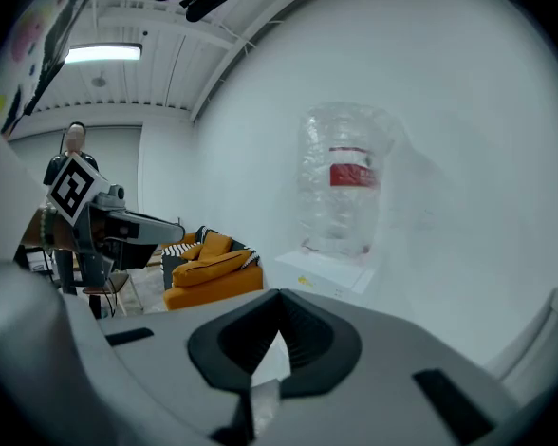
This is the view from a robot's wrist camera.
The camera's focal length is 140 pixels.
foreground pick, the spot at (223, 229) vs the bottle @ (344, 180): The bottle @ (344, 180).
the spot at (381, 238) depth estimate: 472 mm.
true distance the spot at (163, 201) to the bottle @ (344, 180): 2918 mm.
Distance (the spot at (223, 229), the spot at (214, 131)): 1287 mm.
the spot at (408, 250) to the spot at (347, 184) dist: 356 mm.
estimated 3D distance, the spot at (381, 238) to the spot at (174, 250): 2169 mm.
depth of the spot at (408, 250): 400 mm.
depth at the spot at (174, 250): 1658 mm.
